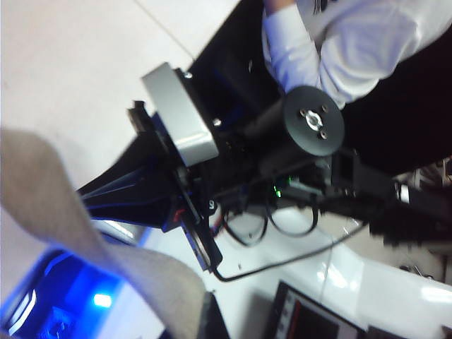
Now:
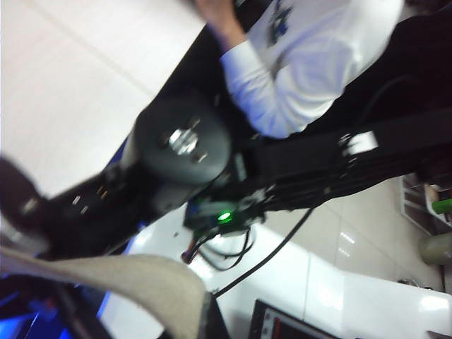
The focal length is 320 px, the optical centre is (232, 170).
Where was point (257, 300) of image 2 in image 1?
[280, 281]
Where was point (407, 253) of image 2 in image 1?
hidden
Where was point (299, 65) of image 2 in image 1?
[350, 36]
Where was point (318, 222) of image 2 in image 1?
hidden
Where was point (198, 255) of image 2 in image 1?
[224, 229]
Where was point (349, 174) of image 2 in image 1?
moved
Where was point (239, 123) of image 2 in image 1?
[272, 93]
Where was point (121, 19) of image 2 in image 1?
out of view
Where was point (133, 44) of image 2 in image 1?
out of view
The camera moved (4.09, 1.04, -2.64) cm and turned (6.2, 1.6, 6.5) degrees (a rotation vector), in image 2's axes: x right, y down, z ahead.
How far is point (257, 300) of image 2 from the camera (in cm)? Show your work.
Same point in image 1: (280, 281)
Lens distortion: small
With the camera's turn undone = (280, 281) rotated by (-6.2, -1.6, -6.5) degrees = (288, 315)
Shift in x = 288 − 257 = 31 px
Pixels from centre = 288 − 232 = 56 px
Depth = (focal length × move right − pixels from centre × move ahead) / shift = (320 × 4.09 − 56 × (-2.64)) / 31 = (1308.8 − (-147.84)) / 31 = 1456.64 / 31 = 47.0 cm
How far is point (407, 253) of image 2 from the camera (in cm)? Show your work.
Same point in image 1: hidden, so can't triangulate
Estimated depth ≈ 213.3 cm
